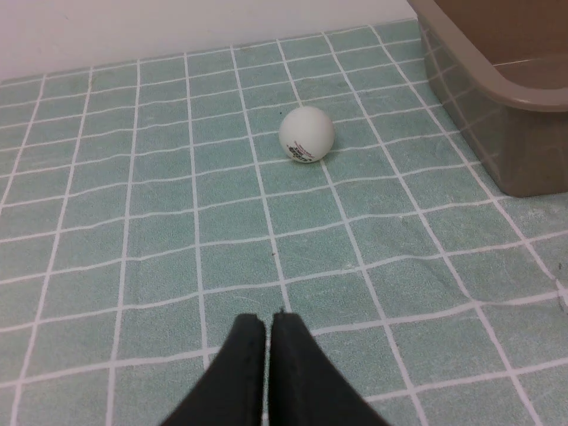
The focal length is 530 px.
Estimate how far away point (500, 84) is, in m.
0.257
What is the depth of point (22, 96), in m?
0.467
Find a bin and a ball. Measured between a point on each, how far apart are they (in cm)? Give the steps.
Bin: at (525, 97), depth ≈ 24.6 cm
Ball: at (306, 134), depth ≈ 35.1 cm
Difference in the image plane ≈ 9.0 cm
Depth difference = 35.1 − 24.6 = 10.5 cm
Total distance = √(difference in the image plane² + depth difference²) = √(9.0² + 10.5²) = 13.8 cm
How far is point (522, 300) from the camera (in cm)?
26.1
